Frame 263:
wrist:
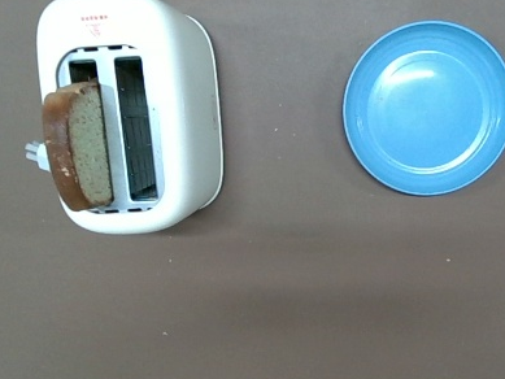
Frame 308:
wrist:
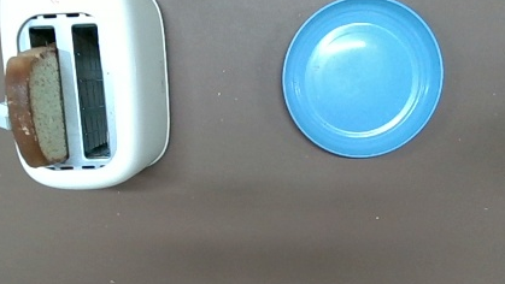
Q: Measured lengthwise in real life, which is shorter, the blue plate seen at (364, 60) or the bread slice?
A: The bread slice
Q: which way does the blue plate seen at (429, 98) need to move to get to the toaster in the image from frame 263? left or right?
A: Left
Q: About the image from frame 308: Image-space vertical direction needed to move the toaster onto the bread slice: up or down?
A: Down
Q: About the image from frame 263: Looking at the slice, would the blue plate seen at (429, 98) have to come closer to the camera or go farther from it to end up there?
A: Closer
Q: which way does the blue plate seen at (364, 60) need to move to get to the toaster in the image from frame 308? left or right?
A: Left
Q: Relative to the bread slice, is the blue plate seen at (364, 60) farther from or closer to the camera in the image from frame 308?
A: Farther
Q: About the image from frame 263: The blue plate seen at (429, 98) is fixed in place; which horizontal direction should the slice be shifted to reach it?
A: Right
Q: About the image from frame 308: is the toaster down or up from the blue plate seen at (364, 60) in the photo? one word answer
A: Up
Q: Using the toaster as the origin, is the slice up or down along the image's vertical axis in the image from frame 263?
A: Down
